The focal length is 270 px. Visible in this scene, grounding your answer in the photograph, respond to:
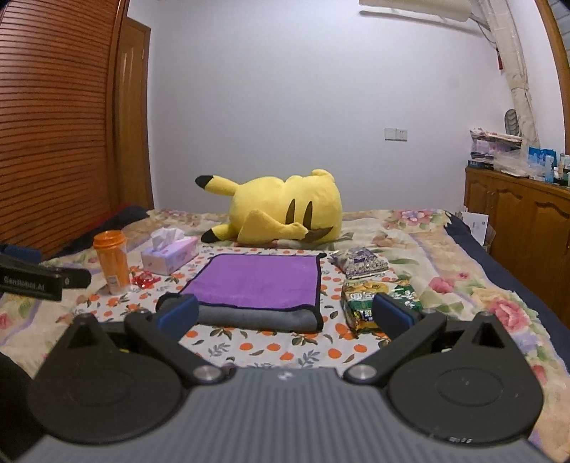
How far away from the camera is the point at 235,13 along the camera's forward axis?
157.4cm

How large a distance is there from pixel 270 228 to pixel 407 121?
4.935 ft

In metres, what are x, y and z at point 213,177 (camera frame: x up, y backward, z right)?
(0.205, -0.912, -0.263)

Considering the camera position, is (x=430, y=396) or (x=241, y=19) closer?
(x=430, y=396)

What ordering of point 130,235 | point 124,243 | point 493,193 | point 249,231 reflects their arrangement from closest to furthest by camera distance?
1. point 124,243
2. point 249,231
3. point 130,235
4. point 493,193

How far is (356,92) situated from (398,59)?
18.04 inches

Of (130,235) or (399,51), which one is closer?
(130,235)

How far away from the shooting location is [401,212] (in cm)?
113.9

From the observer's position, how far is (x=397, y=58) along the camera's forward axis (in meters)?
1.525

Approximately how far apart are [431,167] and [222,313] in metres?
1.870

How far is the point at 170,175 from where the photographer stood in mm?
2077

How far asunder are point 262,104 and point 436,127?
132.5 cm

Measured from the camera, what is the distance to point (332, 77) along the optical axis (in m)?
1.662

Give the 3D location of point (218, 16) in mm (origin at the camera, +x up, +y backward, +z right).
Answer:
(1824, -1599, -572)

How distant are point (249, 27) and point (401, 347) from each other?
2296 millimetres

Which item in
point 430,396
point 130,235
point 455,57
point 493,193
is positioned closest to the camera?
point 430,396

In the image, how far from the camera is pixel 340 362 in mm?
342

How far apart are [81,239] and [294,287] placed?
0.816m

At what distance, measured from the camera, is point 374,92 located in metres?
1.643

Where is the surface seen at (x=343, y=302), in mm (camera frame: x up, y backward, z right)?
(-126, -469, 106)

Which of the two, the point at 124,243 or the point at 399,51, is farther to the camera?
the point at 399,51

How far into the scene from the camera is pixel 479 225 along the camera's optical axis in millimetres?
1427

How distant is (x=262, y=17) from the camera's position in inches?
61.67
